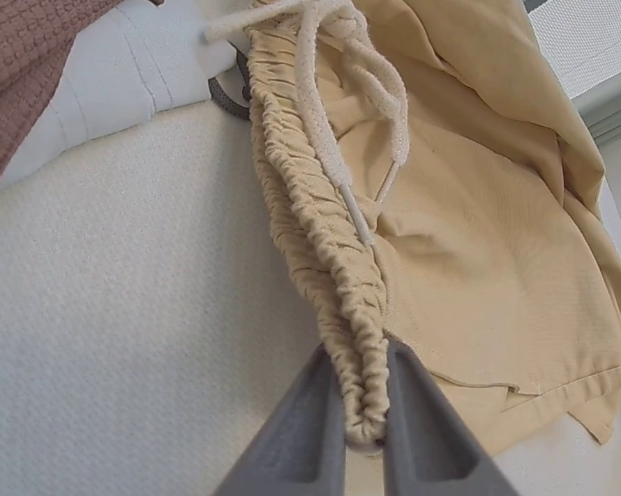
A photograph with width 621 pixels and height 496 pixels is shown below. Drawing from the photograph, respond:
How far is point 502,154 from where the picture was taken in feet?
0.675

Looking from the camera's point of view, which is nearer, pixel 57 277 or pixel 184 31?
pixel 57 277

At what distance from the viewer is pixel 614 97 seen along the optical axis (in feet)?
4.109

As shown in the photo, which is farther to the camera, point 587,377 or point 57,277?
point 587,377

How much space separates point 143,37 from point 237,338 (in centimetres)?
8.6

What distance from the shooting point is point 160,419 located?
0.080 meters

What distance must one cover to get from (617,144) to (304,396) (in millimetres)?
2323

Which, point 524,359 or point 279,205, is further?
point 524,359

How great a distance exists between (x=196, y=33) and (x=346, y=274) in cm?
9.2

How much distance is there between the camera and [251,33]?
0.107m

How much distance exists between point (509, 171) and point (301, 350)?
178mm

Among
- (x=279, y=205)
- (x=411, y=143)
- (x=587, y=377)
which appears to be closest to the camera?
(x=279, y=205)

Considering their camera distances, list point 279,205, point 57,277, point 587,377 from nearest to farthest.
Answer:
1. point 57,277
2. point 279,205
3. point 587,377

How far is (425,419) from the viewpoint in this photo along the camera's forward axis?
0.220 feet

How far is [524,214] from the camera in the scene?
0.210 meters

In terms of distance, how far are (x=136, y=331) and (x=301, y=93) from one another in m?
0.080

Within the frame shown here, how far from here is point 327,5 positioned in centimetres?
9.9

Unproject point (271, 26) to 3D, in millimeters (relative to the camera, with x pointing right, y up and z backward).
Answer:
(-15, 73, -106)

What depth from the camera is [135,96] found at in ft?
0.283

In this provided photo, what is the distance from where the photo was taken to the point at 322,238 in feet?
0.280

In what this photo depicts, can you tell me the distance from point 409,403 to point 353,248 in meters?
0.038

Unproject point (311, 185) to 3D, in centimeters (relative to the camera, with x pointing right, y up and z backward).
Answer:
(0.0, 1.6, -9.2)

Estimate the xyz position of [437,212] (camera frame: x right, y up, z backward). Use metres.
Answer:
(0.058, 0.015, -0.160)
